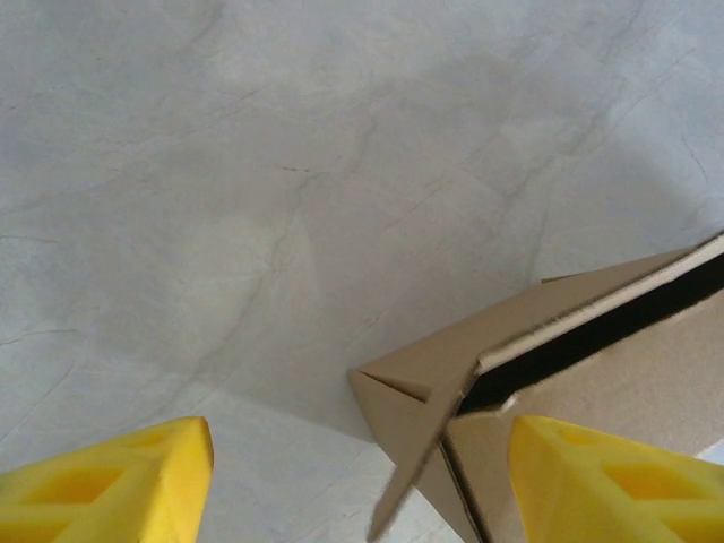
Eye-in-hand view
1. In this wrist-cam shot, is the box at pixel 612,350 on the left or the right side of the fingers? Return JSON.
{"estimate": "right"}
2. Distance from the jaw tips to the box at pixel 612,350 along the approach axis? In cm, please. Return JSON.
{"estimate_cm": 4.9}
